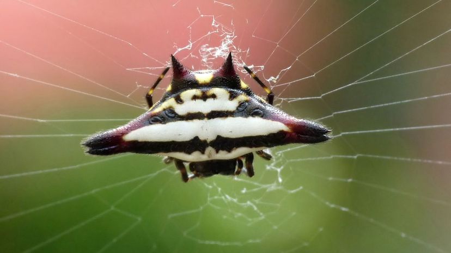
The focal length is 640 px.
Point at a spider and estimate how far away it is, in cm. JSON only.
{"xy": [208, 124], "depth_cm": 3.3}
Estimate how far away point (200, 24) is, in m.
0.04
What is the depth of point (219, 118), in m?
0.03
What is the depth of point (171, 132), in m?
0.03
